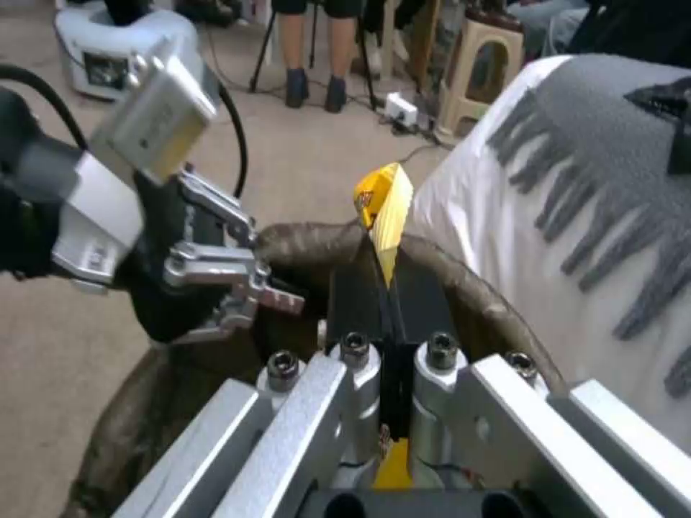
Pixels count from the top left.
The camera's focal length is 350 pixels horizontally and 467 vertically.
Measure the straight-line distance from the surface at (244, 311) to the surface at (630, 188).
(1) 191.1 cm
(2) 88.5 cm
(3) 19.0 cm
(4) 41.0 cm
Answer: (4) 41.0 cm
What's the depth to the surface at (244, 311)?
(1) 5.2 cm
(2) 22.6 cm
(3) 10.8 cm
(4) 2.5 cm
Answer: (2) 22.6 cm
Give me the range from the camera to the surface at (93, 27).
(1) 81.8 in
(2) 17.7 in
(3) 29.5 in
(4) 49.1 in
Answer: (4) 49.1 in
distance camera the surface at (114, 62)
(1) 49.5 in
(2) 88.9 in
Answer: (1) 49.5 in
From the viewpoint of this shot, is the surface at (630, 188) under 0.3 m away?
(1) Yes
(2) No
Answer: (2) No
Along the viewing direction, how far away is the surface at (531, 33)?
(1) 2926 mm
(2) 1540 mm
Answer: (2) 1540 mm
